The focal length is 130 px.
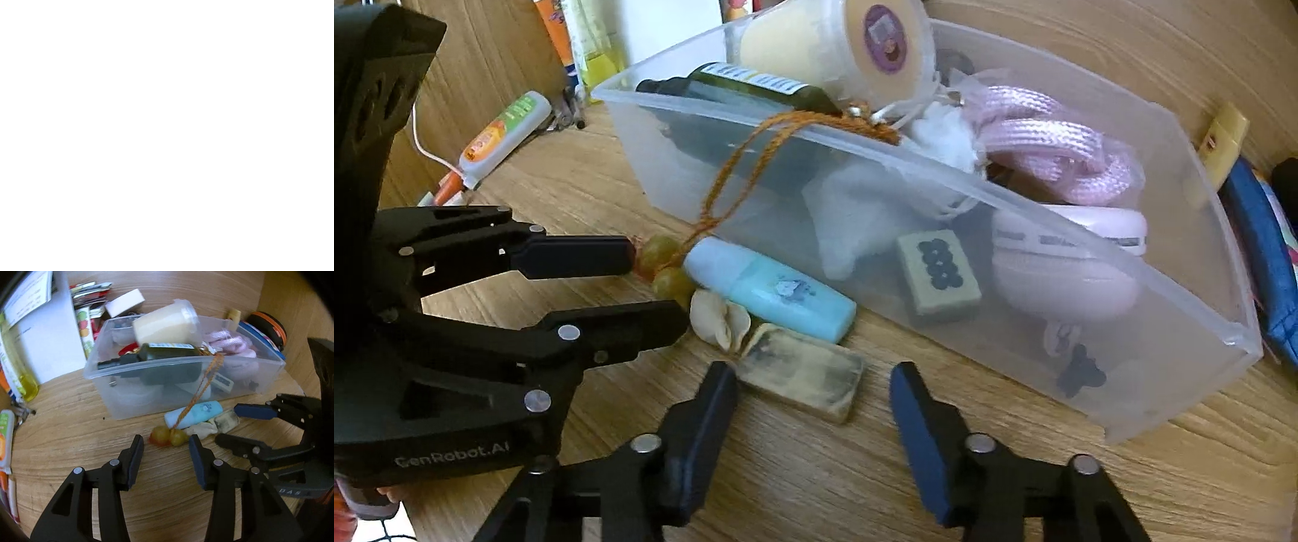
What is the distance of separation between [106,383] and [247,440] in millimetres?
130

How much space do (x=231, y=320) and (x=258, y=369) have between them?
0.17 meters

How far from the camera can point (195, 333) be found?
0.11m

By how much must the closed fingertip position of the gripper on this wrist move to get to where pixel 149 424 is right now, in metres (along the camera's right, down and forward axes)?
(-0.020, -0.014, 0.011)

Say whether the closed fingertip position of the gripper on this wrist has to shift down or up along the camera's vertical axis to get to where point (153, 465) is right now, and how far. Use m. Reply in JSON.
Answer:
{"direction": "down", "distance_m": 0.023}

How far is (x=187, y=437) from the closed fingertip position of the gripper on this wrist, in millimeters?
22

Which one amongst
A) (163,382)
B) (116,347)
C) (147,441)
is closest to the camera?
(163,382)

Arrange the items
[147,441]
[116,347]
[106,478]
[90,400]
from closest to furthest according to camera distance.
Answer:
[106,478], [147,441], [90,400], [116,347]

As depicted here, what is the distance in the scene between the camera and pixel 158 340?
0.390ft

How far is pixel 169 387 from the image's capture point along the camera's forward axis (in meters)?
0.12

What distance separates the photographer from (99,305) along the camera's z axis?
0.485 ft

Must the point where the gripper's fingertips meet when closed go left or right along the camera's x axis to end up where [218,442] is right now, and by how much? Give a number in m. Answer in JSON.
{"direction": "right", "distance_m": 0.055}

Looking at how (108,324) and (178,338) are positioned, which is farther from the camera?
(108,324)

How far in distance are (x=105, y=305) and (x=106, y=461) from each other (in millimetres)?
254

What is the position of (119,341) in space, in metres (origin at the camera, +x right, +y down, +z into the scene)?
(-0.091, -0.121, 0.209)

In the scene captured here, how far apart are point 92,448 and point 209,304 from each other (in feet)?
1.42

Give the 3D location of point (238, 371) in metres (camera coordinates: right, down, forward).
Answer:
(0.079, -0.037, 0.122)

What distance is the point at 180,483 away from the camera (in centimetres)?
10.5

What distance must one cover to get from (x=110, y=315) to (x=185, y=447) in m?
0.25

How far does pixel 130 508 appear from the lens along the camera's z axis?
0.09m

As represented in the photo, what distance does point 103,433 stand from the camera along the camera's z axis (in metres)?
0.13

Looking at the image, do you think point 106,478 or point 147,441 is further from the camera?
point 147,441

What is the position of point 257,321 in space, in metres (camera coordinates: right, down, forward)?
(0.293, -0.270, 0.269)

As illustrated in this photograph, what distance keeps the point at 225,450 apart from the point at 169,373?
4.02 inches

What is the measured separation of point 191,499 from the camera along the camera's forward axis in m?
0.10

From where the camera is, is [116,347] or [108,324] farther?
[116,347]

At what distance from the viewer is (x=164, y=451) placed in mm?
123
